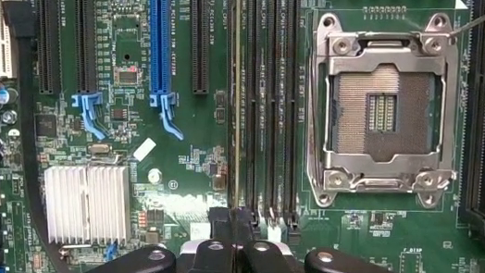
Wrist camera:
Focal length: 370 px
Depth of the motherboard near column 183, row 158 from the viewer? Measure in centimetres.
roughly 20.3 centimetres
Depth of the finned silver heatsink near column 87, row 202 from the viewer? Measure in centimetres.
roughly 20.1 centimetres
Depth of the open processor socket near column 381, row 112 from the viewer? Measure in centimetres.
roughly 19.2 centimetres
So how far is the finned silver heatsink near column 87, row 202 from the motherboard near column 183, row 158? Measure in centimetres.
roughly 5.8 centimetres
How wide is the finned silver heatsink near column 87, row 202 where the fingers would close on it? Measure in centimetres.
roughly 4.4 centimetres
